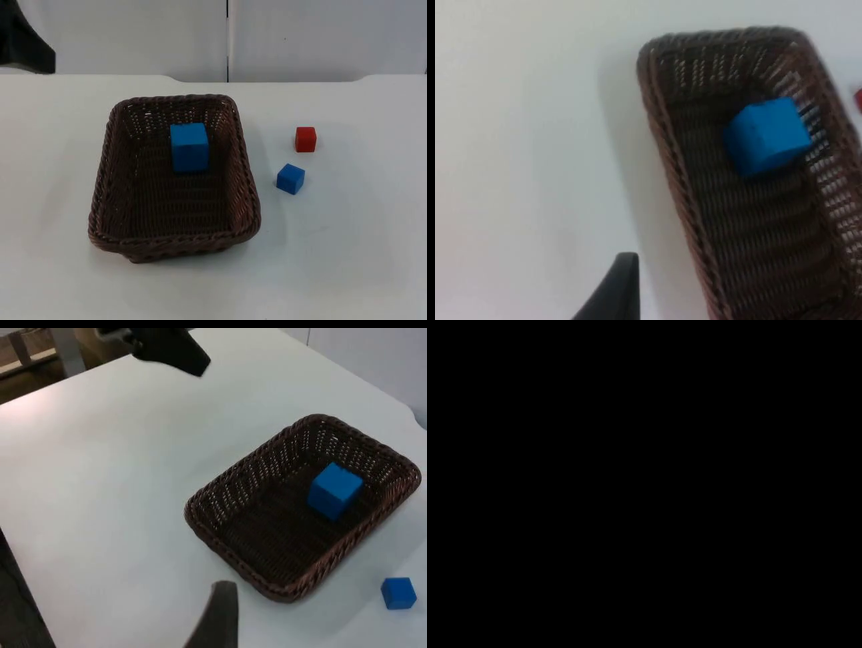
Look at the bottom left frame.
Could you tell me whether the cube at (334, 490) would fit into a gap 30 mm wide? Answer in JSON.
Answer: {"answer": false}
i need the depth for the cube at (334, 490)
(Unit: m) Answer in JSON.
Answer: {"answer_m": 0.546}
